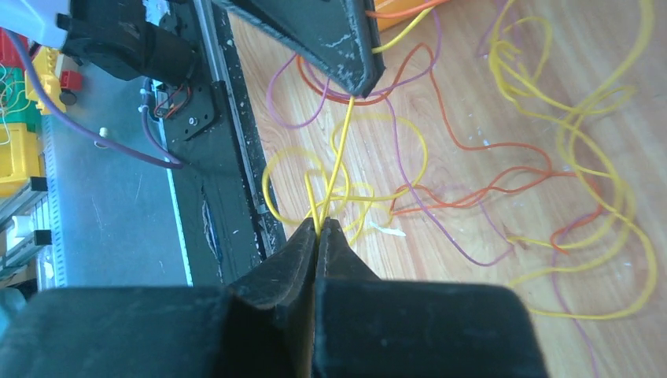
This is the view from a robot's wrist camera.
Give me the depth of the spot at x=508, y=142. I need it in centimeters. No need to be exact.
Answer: 25 centimeters or so.
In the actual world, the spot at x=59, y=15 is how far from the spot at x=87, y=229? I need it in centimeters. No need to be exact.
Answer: It comes to 39 centimeters.
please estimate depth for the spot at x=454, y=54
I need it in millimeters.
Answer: 277 millimeters or so.
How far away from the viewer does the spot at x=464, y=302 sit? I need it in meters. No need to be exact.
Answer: Close to 0.03 meters.
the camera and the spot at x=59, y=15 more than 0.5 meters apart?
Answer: no
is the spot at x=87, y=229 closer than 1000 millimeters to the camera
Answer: yes
